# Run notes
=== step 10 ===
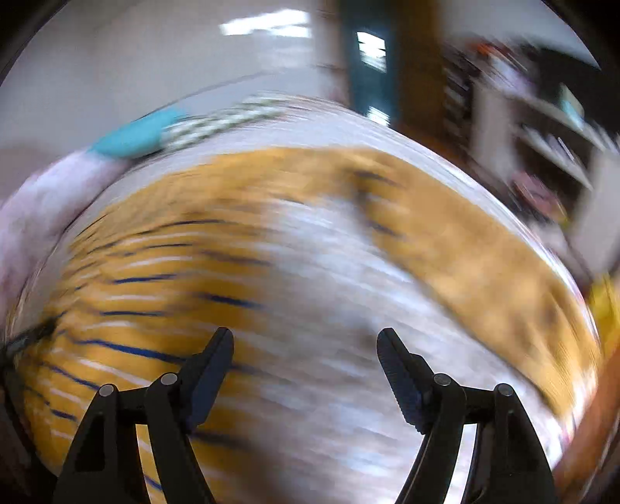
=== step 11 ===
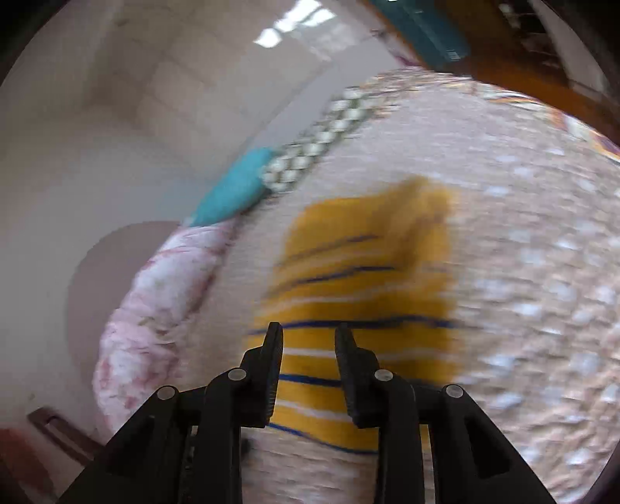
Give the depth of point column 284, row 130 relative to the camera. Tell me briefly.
Maybe 1.823 meters.
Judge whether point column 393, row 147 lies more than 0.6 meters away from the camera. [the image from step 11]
No
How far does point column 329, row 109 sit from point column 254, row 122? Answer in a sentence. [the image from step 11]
It's about 1.540 meters.
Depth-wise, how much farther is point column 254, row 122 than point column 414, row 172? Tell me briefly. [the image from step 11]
About 1.518 meters further away.
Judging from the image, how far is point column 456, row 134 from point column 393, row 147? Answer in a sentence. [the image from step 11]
The distance is about 0.127 meters.
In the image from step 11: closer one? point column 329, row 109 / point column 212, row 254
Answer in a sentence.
Point column 329, row 109 sits closer.
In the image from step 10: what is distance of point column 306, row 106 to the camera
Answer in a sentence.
It's 0.888 meters away.
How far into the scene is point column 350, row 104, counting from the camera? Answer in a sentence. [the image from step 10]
That's 2.404 meters.
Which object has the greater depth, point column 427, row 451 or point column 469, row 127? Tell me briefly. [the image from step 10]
Point column 469, row 127, I'd say.
